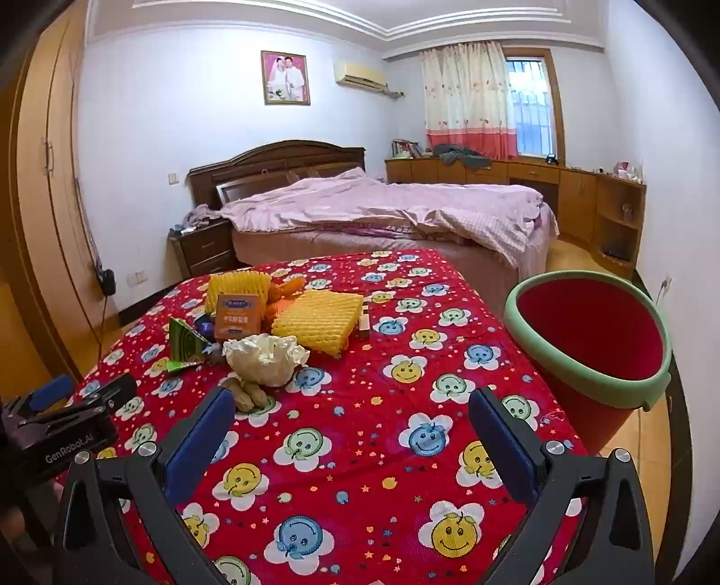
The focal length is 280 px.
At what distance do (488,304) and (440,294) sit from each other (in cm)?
56.4

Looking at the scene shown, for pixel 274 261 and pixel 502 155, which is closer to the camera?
pixel 274 261

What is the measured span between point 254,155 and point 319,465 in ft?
8.39

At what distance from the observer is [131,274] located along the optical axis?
161.4cm

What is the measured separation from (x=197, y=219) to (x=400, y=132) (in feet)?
10.19

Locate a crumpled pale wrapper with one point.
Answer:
(265, 361)

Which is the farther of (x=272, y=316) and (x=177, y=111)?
(x=177, y=111)

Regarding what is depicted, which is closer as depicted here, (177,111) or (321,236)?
(321,236)

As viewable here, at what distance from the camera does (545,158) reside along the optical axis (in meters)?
2.27

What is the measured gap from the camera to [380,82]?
108.36 inches

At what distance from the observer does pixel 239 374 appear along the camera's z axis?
22.3cm

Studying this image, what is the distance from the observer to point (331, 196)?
6.732 ft

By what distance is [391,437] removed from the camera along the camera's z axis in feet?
0.58

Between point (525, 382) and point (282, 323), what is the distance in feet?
0.76

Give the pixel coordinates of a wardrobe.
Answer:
(40, 188)

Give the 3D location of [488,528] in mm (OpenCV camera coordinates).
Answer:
(75, 123, 104)

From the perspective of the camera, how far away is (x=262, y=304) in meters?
0.32

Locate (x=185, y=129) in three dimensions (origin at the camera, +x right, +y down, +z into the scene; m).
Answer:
(-1.351, -1.436, 1.588)

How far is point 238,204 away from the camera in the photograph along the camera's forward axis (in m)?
1.94
